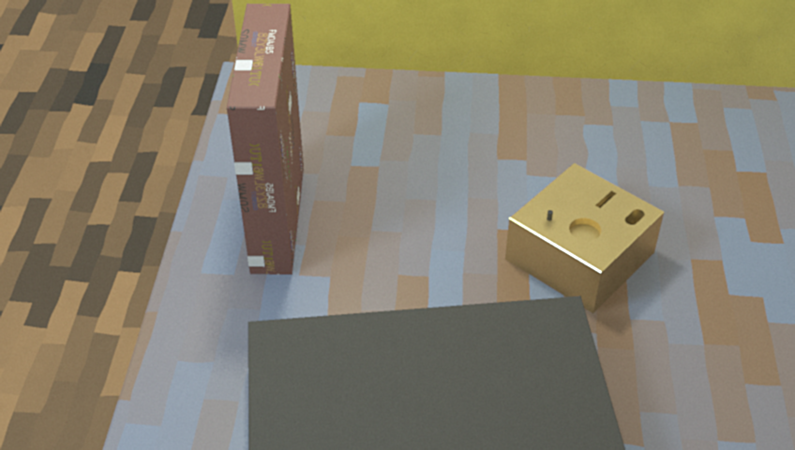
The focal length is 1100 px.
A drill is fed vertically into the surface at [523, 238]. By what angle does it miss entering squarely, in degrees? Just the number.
90
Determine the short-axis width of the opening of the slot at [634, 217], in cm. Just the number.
0.9
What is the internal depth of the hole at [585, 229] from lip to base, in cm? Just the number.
0.6
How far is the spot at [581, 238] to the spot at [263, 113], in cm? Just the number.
24.2
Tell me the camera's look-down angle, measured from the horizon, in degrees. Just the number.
45
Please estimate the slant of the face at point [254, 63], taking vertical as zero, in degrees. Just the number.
90
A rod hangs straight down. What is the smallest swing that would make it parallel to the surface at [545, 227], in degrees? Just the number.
90
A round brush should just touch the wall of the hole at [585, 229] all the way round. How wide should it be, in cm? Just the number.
2.3
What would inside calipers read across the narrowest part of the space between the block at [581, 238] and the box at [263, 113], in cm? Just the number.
15.6
